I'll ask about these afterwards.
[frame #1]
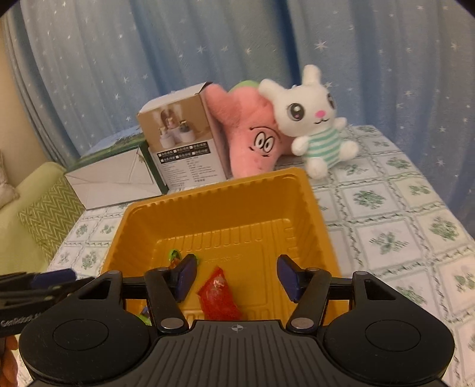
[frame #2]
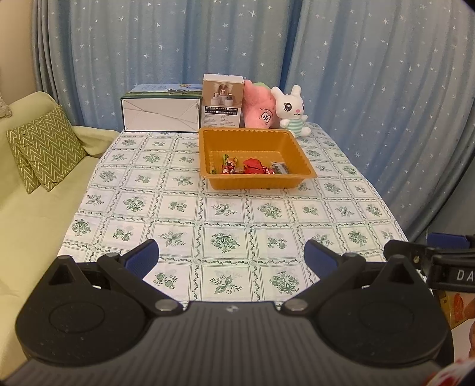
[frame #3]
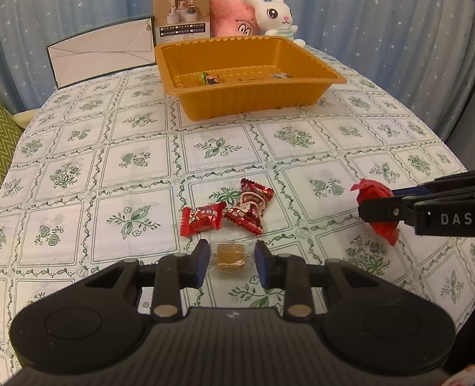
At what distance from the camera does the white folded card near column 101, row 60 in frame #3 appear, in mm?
397 millimeters.
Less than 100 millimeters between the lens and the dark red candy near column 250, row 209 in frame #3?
No.
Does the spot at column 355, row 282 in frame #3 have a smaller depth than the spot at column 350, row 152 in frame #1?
Yes.
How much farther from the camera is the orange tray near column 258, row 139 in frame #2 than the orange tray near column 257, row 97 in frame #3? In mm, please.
342 millimeters.
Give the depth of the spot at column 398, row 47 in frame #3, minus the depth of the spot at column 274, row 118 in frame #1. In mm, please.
302 millimeters.
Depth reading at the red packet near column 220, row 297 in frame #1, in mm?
217 millimeters.
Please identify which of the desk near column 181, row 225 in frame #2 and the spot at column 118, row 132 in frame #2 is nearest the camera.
The desk near column 181, row 225 in frame #2.
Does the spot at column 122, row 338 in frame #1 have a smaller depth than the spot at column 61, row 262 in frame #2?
Yes.
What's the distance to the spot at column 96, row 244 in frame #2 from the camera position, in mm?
362 millimeters.
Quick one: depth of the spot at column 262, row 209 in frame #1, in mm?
307 millimeters.
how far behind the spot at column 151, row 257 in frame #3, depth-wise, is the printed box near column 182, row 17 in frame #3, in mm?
227 millimeters.
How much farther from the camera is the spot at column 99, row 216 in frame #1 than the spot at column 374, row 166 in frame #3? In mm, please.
202 millimeters.
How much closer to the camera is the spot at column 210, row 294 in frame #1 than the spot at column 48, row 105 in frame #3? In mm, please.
124 millimeters.
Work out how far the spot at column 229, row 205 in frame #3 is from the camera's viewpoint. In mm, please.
215 millimeters.
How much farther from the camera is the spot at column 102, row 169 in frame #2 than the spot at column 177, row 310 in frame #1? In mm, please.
465 millimeters.
